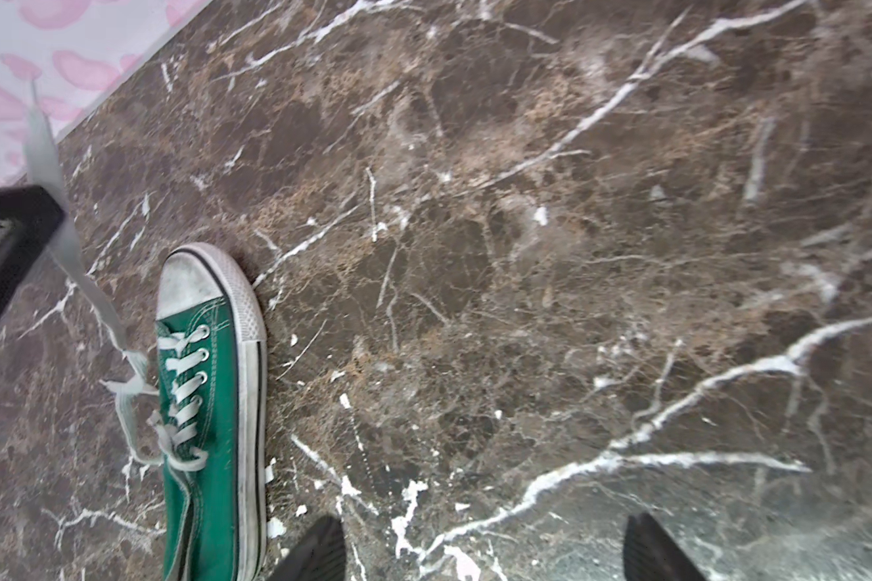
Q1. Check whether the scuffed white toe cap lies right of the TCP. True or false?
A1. false

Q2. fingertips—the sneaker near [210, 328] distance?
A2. It's 32.9 centimeters.

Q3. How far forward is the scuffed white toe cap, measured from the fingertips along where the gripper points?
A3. Around 25.6 centimeters to go.

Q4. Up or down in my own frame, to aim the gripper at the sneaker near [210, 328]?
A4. You'd move down.

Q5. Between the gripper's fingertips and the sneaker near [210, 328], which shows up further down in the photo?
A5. The gripper's fingertips are further down in the photo.

